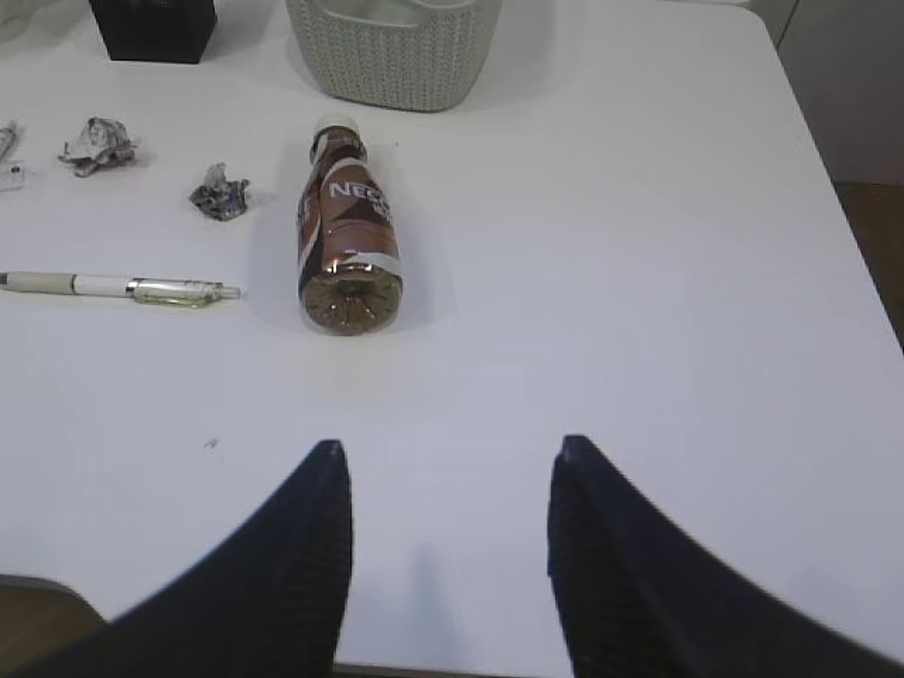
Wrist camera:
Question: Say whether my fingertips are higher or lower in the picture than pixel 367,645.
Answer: Higher.

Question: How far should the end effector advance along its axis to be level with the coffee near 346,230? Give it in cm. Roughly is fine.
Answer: 26 cm.

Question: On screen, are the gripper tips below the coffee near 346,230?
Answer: Yes.

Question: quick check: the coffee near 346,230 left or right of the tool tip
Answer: Left.

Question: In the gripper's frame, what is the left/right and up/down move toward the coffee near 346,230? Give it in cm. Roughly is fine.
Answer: Left 5 cm, then down 4 cm.

